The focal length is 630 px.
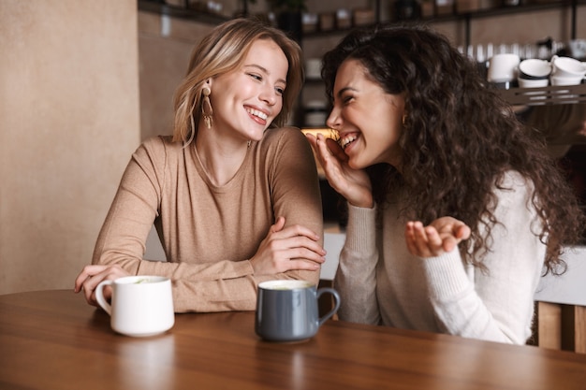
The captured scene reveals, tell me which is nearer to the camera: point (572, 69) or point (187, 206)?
point (187, 206)

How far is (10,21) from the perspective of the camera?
7.03 feet

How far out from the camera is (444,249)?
1.00 m

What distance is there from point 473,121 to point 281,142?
1.50 feet

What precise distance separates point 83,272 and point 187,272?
19 cm

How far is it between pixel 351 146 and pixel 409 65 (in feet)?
0.65

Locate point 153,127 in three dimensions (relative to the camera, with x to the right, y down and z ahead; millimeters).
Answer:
(-925, -448, 4199)

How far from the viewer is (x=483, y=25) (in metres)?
4.19

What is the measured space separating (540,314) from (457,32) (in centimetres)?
306

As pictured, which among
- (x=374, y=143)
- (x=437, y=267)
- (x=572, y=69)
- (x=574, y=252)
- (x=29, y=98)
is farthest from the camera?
(x=29, y=98)

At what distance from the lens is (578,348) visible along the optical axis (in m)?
1.51

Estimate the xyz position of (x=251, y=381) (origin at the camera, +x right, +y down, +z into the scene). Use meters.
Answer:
(-0.05, 0.22, 0.74)

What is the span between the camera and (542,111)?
1.90 metres

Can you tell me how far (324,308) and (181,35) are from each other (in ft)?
9.80

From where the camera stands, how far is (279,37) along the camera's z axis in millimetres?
1532

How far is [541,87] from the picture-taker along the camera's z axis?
73.3 inches

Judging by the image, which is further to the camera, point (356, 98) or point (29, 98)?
point (29, 98)

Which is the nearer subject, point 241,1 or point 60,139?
point 60,139

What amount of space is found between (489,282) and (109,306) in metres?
0.66

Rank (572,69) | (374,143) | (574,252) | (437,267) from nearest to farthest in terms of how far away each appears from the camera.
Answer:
(437,267), (374,143), (574,252), (572,69)

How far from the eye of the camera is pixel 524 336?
1.18 meters

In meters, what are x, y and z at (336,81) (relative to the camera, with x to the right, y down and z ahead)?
(0.09, -0.24, 1.35)

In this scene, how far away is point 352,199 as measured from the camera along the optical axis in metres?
1.34
